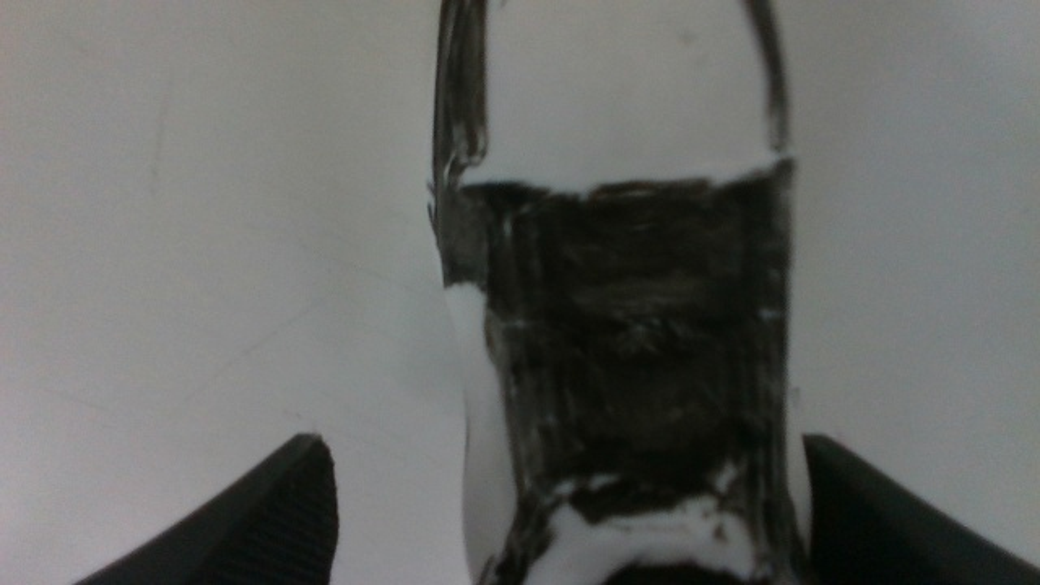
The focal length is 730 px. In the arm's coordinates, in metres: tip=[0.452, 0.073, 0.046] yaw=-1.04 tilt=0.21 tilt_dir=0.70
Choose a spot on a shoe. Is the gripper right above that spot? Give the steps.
Shoe: pixel (626, 309)
Going straight down, the gripper lands at: (558, 412)
Offset right in the picture ≈ 0.006 m
Offset up in the picture ≈ 0.035 m
Picture right, in the arm's axes = (cos(yaw), sin(yaw)) = (cos(-1.04), sin(-1.04)) = (0.506, -0.862)
Picture up, in the arm's axes = (-sin(yaw), cos(yaw)) = (0.862, 0.506)
Move = offset right × picture right + offset up × picture up = 0.006 × (0.506, -0.862) + 0.035 × (0.862, 0.506) = (0.033, 0.013) m
Goal = tip + move = (0.452, 0.073) + (0.033, 0.013) = (0.485, 0.086) m
Distance to move = √(0.033² + 0.013²) = 0.035 m
Lined up (within 0.02 m)? 0.035 ≥ 0.02, so no
